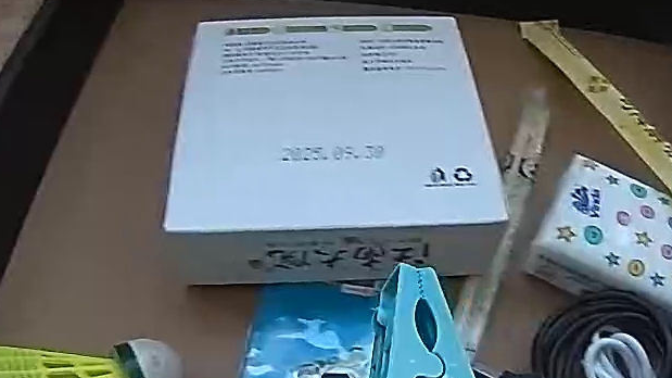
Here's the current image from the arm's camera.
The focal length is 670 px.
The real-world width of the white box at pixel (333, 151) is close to 12 cm.
